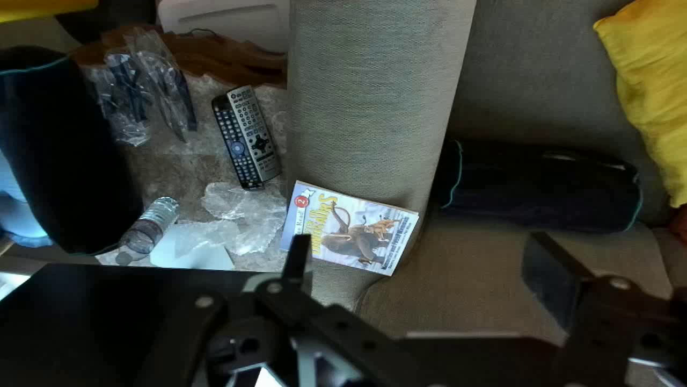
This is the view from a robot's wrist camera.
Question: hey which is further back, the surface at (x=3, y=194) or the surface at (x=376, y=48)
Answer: The surface at (x=3, y=194)

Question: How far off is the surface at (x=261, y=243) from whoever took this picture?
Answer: 916 mm

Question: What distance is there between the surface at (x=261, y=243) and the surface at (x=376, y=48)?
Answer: 533 mm

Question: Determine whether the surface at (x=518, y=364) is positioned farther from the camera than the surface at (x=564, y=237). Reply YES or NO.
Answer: NO

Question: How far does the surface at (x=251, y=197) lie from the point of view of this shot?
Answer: 881 mm

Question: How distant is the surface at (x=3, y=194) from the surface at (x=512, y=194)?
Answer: 1302 mm

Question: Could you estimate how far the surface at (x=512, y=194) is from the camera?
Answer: 828 mm

